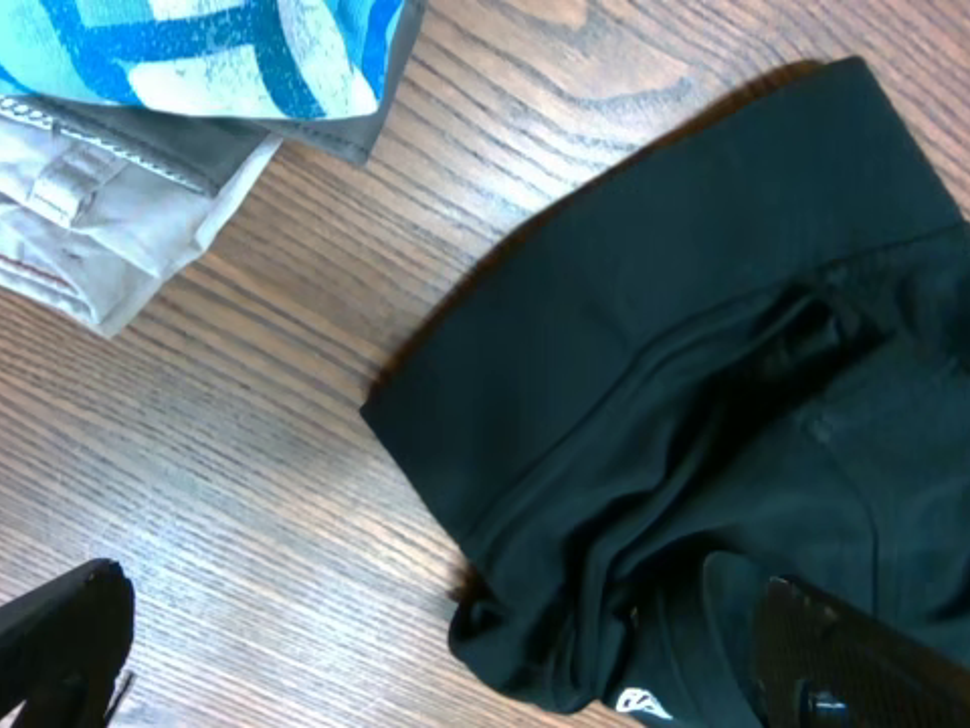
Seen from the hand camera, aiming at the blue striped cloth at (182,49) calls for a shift up.
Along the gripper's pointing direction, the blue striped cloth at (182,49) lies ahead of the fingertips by 0.053 meters.
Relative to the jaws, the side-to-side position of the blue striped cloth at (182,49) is 0.044 meters left.
